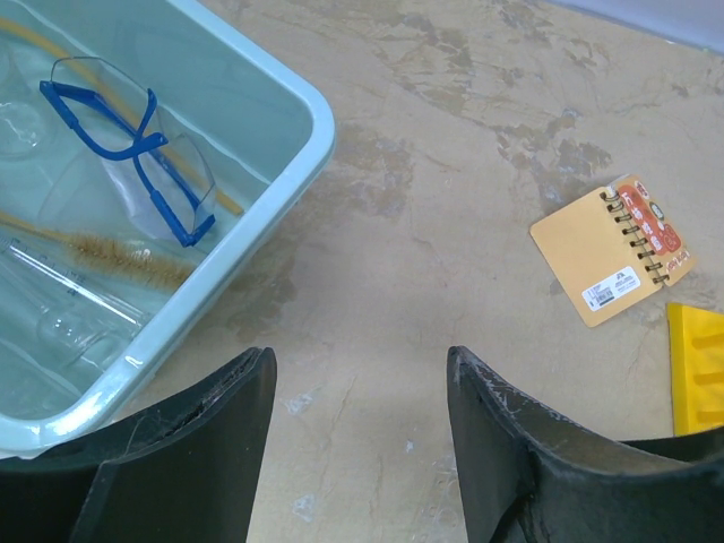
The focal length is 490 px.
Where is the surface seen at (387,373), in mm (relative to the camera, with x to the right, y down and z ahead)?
(20, 78, 369)

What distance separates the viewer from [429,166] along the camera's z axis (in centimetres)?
43.1

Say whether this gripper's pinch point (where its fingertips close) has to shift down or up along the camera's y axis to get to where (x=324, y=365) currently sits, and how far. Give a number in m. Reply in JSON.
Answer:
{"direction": "down", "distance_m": 0.044}

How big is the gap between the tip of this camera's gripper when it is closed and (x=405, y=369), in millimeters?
233

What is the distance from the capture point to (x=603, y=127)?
1.606 feet

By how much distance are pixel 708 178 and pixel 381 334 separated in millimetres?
405

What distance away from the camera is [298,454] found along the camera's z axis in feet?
1.116

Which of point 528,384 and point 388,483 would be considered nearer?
point 388,483

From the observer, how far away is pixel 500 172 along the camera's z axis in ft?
1.461

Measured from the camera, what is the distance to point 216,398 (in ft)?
0.323

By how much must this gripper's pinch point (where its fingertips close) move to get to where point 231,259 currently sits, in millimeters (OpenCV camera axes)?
(-59, -32, 76)

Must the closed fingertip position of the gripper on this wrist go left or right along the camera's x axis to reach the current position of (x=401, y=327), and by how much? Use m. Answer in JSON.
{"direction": "right", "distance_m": 0.032}

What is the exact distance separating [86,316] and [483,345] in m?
0.291

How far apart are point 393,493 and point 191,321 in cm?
20.8

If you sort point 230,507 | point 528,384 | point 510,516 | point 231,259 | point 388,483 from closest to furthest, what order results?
point 510,516
point 230,507
point 231,259
point 388,483
point 528,384

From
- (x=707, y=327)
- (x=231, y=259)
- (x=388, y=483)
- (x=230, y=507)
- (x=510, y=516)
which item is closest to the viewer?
(x=510, y=516)

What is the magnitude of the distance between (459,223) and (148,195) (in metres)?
0.245

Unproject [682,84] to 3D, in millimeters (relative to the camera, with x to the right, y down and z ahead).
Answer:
(366, -214, 535)

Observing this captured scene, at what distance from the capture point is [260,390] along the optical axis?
12.8 centimetres

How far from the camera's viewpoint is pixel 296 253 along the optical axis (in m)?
0.383

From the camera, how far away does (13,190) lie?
13.80 inches

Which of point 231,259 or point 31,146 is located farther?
point 31,146

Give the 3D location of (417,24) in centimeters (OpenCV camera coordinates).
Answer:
(5.6, -24.4, 47.8)

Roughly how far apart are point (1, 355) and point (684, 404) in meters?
0.515

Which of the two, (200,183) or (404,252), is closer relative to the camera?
(200,183)

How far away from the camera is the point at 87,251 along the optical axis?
328 millimetres

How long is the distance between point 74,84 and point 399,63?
0.271 m
